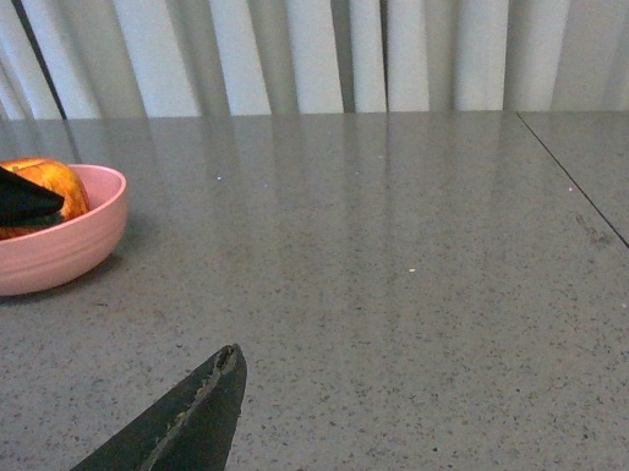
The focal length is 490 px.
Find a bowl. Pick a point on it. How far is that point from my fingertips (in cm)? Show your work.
Where the fingertips would meet: at (426, 355), depth ≈ 10.0 cm
Bowl: at (38, 261), depth ≈ 28.8 cm
Ahead = object depth − fingertip depth = 28.8 − 10.0 = 18.8 cm
Right of the fingertips ≈ -21.7 cm
Down from the fingertips ≈ -1.3 cm
Total distance = √(ahead² + right² + down²) = √(18.8² + (-21.7)² + (-1.3)²) = 28.7 cm
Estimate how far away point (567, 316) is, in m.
0.299
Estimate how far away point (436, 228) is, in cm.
40.2
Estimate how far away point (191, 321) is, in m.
0.298
